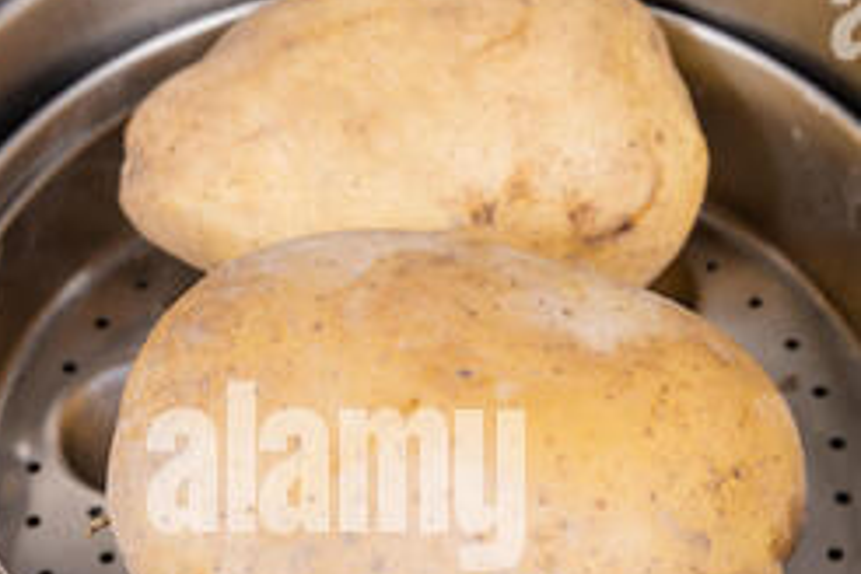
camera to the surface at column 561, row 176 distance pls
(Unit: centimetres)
58.8
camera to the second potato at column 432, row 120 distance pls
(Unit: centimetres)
58.3
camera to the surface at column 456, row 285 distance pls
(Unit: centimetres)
54.6
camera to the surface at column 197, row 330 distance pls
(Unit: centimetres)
55.4
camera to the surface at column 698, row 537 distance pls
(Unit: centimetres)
53.6
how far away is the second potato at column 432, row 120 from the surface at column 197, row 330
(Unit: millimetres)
76
